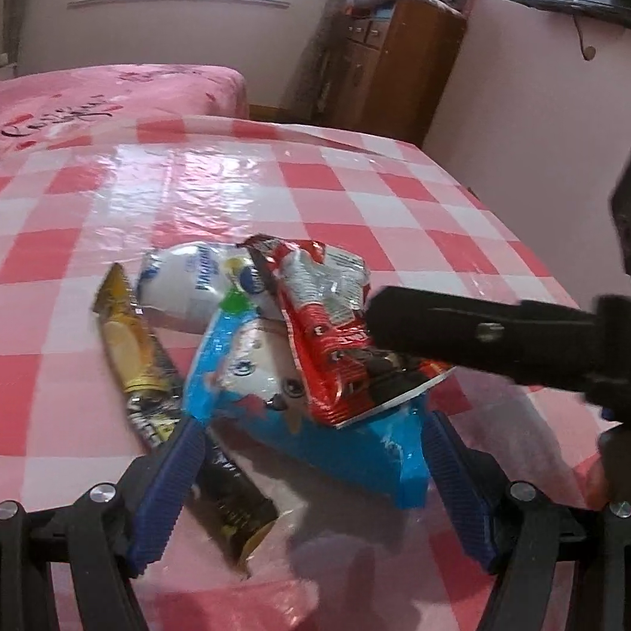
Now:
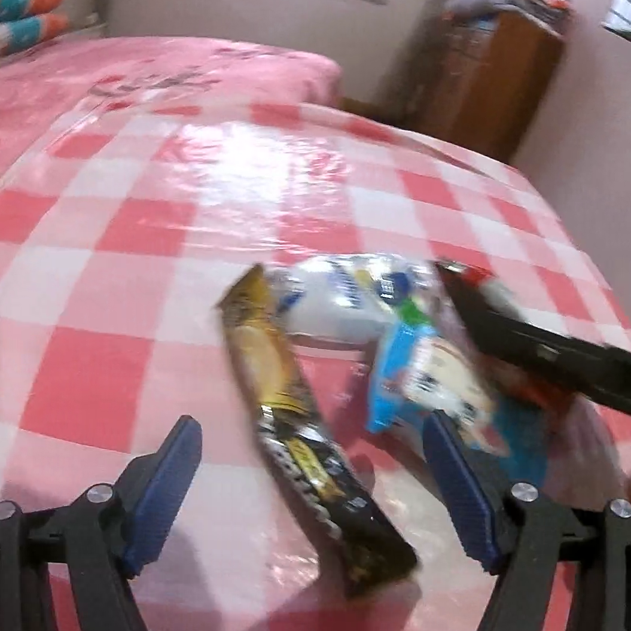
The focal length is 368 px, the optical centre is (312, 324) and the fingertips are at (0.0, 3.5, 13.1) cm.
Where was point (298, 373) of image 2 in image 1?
[160, 355]
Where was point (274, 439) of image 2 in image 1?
[140, 418]
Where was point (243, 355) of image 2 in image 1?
[110, 348]
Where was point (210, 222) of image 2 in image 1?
[92, 242]
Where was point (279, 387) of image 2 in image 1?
[140, 370]
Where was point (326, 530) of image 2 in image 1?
[189, 497]
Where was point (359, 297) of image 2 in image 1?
[209, 280]
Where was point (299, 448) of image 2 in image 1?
[163, 422]
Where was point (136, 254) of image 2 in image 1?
[28, 281]
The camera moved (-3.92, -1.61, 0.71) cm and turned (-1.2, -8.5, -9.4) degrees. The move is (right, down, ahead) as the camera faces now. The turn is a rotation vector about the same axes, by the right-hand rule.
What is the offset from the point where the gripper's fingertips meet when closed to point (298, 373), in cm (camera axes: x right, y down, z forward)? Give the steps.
Same point in image 1: (160, 355)
Lens distortion: too large to triangulate
Estimated depth ~ 15.3 cm
Right of the camera = (x - centre x) * depth / focal length = (298 - 312) * 15.3 / 368 = -0.6 cm
Down from the camera = (y - centre y) * depth / focal length = (373 - 324) * 15.3 / 368 = 2.0 cm
From the fingertips = (right, down, depth) - fingertips = (-0.6, 2.0, 15.3) - (0.0, 3.5, 13.1) = (-0.6, -1.5, 2.2) cm
If I closed now, would that point be between the fingertips? no
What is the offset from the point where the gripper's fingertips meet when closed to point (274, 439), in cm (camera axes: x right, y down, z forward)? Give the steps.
Same point in image 1: (140, 418)
Lens distortion: too large to triangulate
Estimated depth ~ 13.3 cm
Right of the camera ~ -1.4 cm
Down from the camera ~ 4.4 cm
From the fingertips = (right, down, depth) - fingertips = (-1.4, 4.4, 13.3) - (0.0, 3.5, 13.1) = (-1.4, 0.9, 0.2) cm
If I closed now, would that point be between the fingertips? yes
